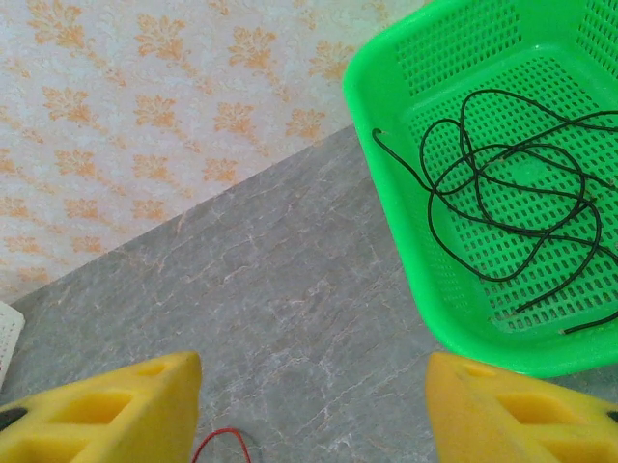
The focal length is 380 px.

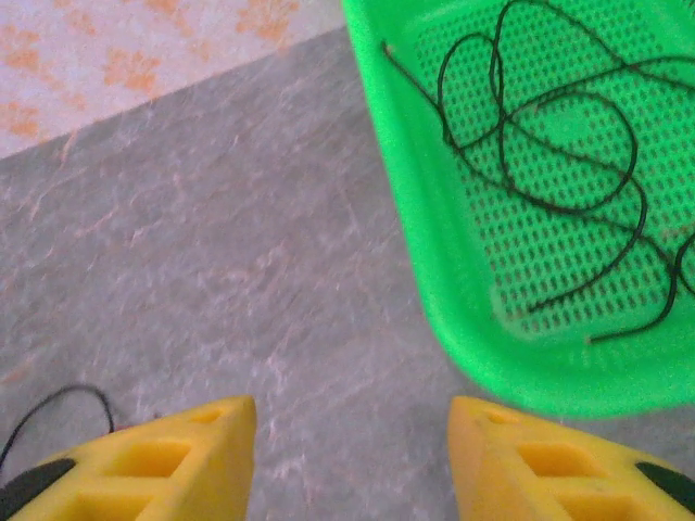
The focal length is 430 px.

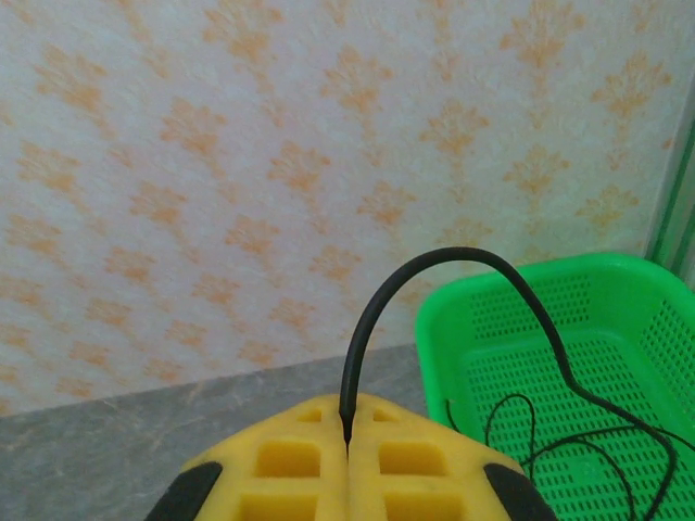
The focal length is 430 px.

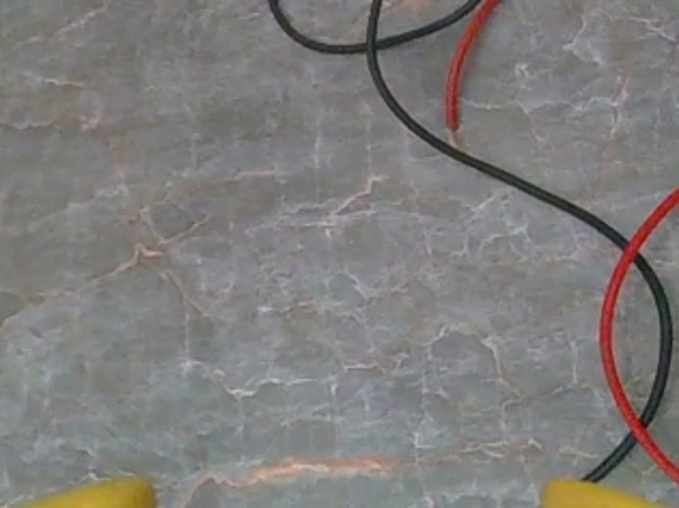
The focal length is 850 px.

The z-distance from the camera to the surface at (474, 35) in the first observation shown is 0.418 m.
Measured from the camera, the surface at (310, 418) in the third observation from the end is 0.296 m away.
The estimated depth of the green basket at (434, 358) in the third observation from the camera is 0.428 m.
